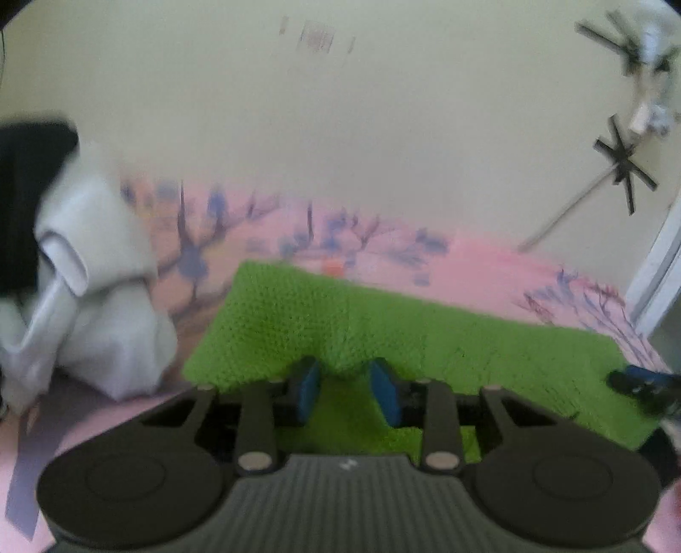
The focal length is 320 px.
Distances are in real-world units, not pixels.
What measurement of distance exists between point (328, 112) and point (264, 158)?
10.2 cm

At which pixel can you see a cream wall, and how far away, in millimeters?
(340, 127), 354 millimeters

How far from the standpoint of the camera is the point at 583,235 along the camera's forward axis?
1.488 feet

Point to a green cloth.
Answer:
(383, 332)

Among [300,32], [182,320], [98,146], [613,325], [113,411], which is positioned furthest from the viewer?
[613,325]

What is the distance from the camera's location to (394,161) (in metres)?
0.383

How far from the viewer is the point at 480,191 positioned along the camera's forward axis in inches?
16.13

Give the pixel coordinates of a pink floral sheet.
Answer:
(489, 264)

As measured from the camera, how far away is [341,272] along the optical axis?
32.9 centimetres

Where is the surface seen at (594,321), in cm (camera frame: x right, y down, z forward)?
(43.0, 5.2, 42.3)

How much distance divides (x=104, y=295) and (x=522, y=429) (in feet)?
0.649

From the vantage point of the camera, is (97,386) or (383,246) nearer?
(97,386)

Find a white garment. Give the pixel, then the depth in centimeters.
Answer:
(98,297), 13.5 centimeters

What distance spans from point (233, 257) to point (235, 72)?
234mm

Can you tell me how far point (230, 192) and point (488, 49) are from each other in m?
0.399

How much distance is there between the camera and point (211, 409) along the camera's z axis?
8.2cm

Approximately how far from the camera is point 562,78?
11.60 inches

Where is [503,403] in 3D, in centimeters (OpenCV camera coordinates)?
(4.9, 3.5, 8.5)

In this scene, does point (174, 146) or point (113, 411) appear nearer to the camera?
point (113, 411)

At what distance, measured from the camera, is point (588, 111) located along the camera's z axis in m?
0.319

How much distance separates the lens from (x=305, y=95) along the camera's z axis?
32.6cm
